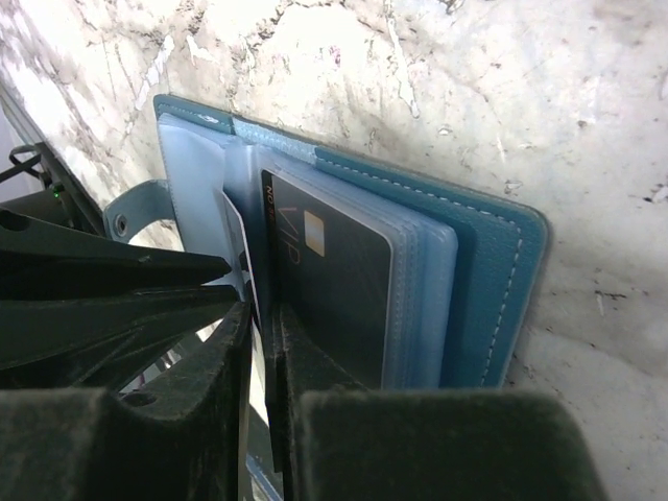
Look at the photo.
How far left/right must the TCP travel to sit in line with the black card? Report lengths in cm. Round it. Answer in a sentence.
With respect to the gripper tips, the lateral displacement of the black card is 2 cm right.

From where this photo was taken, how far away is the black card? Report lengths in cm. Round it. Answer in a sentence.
Along the camera's viewing axis, the black card is 12 cm out.

